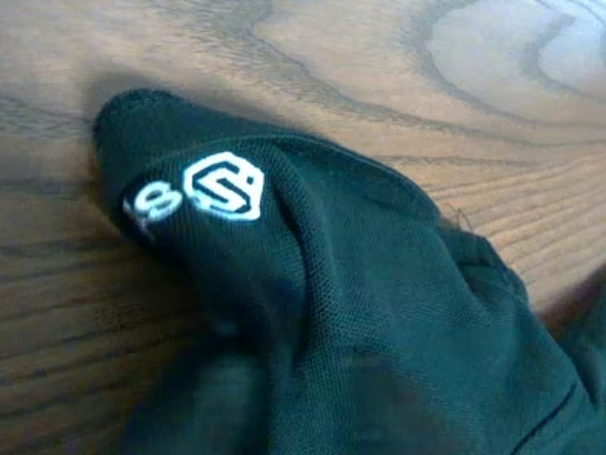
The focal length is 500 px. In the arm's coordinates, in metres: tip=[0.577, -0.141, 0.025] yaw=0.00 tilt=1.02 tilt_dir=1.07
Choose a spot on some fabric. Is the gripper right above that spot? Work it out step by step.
Fabric: at (289, 243)
Where the gripper would land: (275, 365)
Gap right in the image: about 0.004 m
Gap up in the image: about 0.026 m
Image right, in the arm's axes = (cos(yaw), sin(yaw)) = (cos(0.00), sin(0.00)) = (1.000, 0.000)
Image up, in the arm's axes = (-sin(yaw), cos(yaw)) = (0.000, 1.000)
Move = gap right * image right + gap up * image up = 0.004 * (1.000, 0.000) + 0.026 * (0.000, 1.000) = (0.004, 0.026) m
Goal = tip + move = (0.577, -0.141) + (0.004, 0.026) = (0.581, -0.115) m
Distance to move = sqrt(0.004^2 + 0.026^2) = 0.026 m
Lined up (within 0.02 m)? 0.026 >= 0.02, so no
